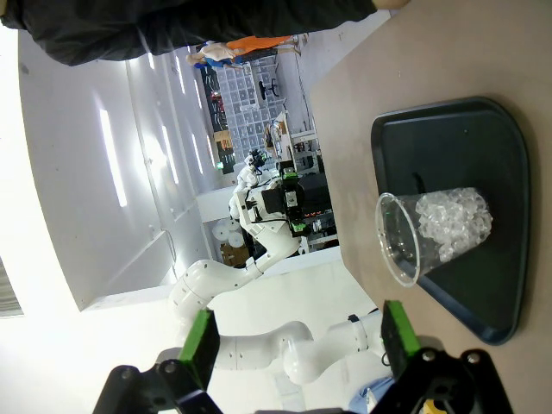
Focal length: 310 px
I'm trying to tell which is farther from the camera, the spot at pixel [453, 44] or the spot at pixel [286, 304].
The spot at pixel [286, 304]

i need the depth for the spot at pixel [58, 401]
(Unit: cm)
191.0cm

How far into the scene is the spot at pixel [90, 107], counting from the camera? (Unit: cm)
260.2cm

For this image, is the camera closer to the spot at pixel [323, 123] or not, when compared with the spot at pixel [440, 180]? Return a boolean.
False

